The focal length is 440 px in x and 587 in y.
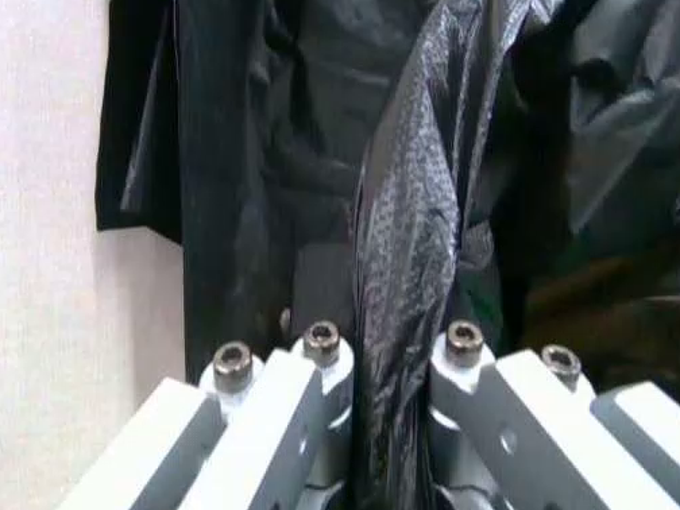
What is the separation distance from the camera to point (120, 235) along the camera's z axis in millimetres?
309

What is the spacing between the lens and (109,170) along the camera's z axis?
0.281 metres

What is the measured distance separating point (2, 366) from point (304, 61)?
0.882 ft

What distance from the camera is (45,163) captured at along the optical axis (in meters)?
0.278

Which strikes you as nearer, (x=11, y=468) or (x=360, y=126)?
(x=11, y=468)

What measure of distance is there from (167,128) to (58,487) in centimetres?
20.7

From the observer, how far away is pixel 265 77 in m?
0.352

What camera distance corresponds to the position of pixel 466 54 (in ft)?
0.371

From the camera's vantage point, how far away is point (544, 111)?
143mm

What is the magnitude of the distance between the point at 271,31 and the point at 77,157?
16.1 cm

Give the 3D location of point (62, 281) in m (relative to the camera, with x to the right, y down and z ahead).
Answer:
(-0.190, 0.013, 0.293)

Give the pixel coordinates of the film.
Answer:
(405,313)

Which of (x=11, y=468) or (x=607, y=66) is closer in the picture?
(x=607, y=66)

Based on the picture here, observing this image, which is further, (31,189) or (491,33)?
(31,189)

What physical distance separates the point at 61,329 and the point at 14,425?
0.177ft

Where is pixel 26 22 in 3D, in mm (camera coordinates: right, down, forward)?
(-197, -109, 262)

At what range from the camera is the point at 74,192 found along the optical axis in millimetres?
289

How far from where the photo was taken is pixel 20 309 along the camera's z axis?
0.280 metres
